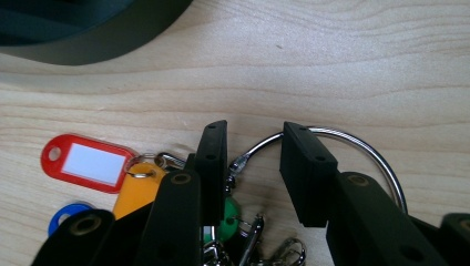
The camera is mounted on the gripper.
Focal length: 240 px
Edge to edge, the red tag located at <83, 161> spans 22 mm.
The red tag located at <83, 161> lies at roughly 113 mm from the camera.
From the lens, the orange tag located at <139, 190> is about 103 mm away.
